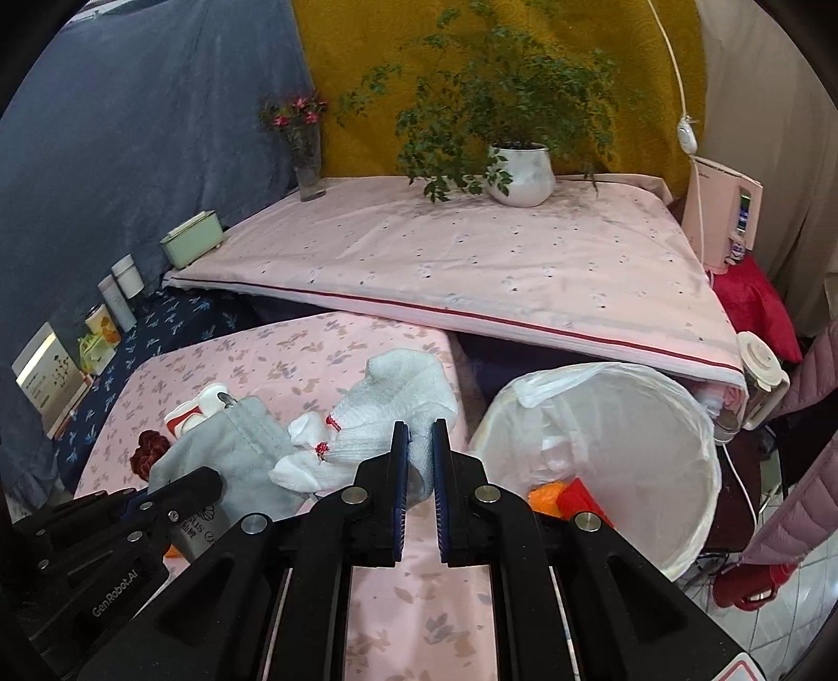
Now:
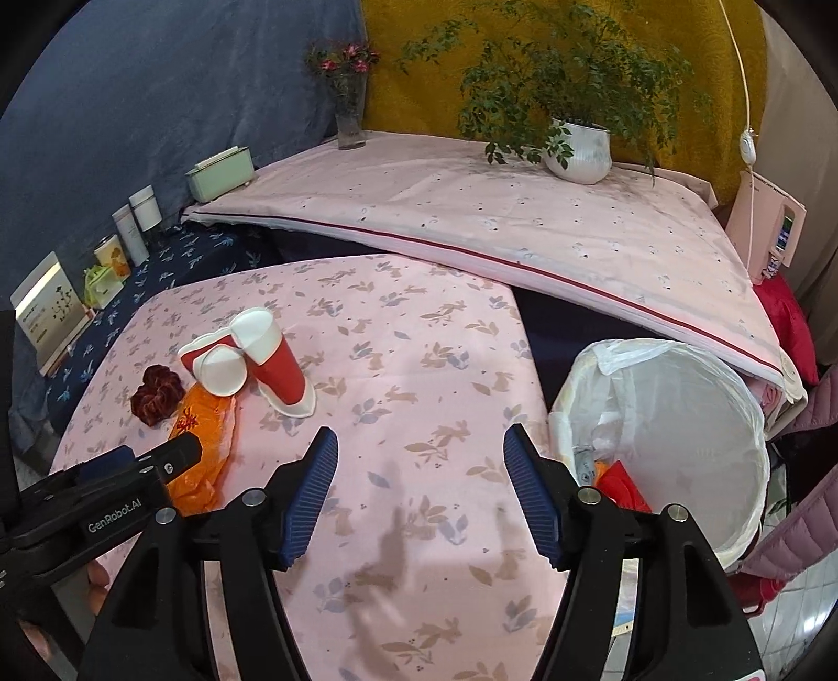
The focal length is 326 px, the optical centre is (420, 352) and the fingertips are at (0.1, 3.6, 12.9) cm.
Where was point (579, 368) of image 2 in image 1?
[497, 406]
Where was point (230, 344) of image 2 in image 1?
[200, 414]
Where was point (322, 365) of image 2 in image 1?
[279, 424]
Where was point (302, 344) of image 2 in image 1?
[264, 406]
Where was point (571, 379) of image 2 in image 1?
[487, 418]
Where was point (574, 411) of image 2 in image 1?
[500, 445]
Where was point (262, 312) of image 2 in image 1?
[218, 388]
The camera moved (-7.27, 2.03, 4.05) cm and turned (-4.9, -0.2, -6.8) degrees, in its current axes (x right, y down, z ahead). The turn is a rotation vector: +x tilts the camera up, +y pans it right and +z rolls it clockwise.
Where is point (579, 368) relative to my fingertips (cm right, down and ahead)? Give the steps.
Match in image 1: (497, 406)
Lens distortion: too large to triangulate
Estimated depth ≈ 26.7 cm
Right of the camera ≈ 14.2 cm
Down from the camera ≈ 1.5 cm
From the fingertips = (right, down, depth) - fingertips = (14.2, 1.5, 26.7) - (0.1, 3.6, 12.9) = (14.1, -2.1, 13.8) cm
Between the fingers? no
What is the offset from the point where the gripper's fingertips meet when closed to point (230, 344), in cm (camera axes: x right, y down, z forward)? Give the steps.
Match in image 1: (200, 414)
Lens distortion: too large to triangulate
Estimated depth ≈ 27.2 cm
Right of the camera ≈ -18.2 cm
Down from the camera ≈ -0.7 cm
From the fingertips = (right, down, depth) - fingertips = (-18.2, -0.7, 27.2) - (0.1, 3.6, 12.9) = (-18.3, -4.3, 14.3) cm
Between the fingers? no
